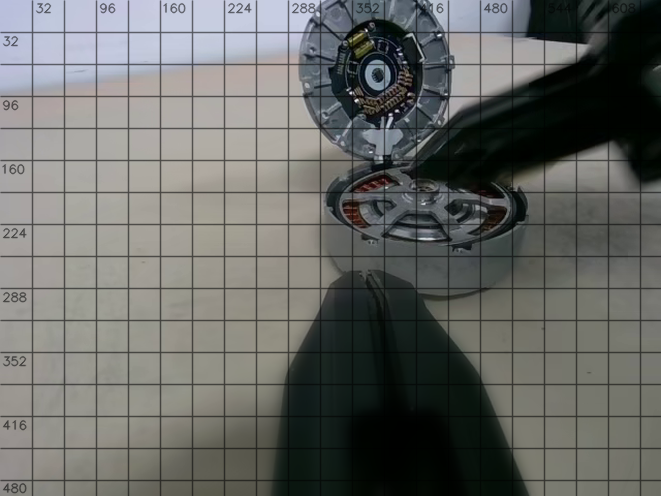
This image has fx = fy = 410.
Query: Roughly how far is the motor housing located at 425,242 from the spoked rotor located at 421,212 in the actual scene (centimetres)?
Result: 2.9 centimetres.
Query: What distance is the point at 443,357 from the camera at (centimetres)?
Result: 6.7 centimetres.
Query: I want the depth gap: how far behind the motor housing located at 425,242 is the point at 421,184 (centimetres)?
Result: 4.0 centimetres.
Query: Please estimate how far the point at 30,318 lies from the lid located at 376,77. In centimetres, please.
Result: 21.1 centimetres.
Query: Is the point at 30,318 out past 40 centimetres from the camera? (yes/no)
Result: No.
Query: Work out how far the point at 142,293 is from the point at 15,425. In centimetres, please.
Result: 6.9 centimetres.
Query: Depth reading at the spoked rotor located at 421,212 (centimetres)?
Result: 18.8 centimetres.
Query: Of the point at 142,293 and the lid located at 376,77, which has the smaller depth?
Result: The point at 142,293.
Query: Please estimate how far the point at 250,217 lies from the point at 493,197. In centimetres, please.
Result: 13.7 centimetres.
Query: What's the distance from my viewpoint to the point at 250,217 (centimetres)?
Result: 24.6 centimetres.
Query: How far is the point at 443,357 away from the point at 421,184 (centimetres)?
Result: 14.9 centimetres.
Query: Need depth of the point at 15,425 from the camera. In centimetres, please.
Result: 13.7 centimetres.
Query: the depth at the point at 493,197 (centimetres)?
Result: 19.8 centimetres.
